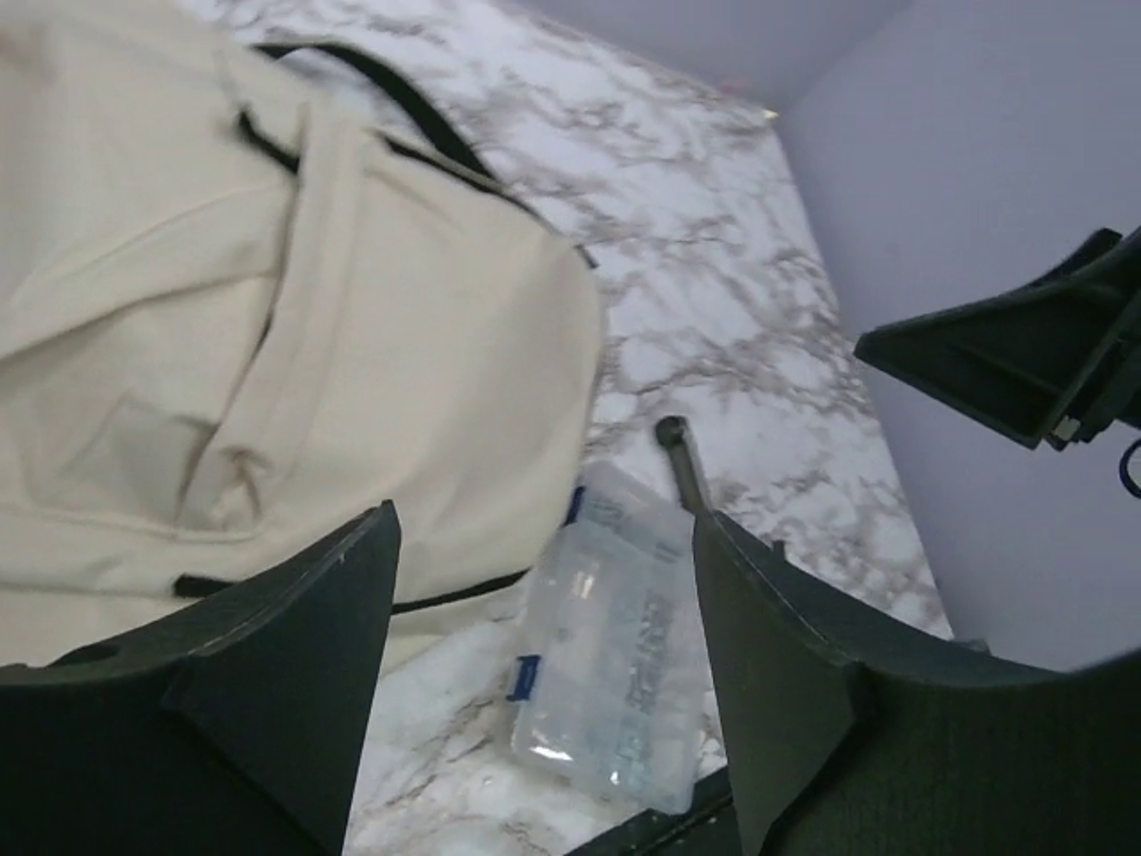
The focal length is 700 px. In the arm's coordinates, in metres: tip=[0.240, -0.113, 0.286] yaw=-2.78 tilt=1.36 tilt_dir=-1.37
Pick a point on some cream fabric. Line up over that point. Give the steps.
Cream fabric: at (252, 352)
Spot straight below the gripper: (237, 659)
Error right in the picture ≈ -0.038 m, ignoring height (the point only appears right of the landing spot because of the viewpoint)
Error up in the picture ≈ 0.119 m
Picture right, in the arm's axes = (cos(yaw), sin(yaw)) = (cos(-2.78), sin(-2.78)) = (-0.935, -0.354)
Picture up, in the arm's axes = (-sin(yaw), cos(yaw)) = (0.354, -0.935)
Move = error right · picture right + error up · picture up = -0.038 · (-0.935, -0.354) + 0.119 · (0.354, -0.935) = (0.078, -0.098) m
New position = tip + move = (0.240, -0.113) + (0.078, -0.098) = (0.318, -0.211) m
Length of the move = √(0.078² + (-0.098)²) = 0.125 m
Lined up before moving (within 0.02 m)? 0.125 ≥ 0.02, so no
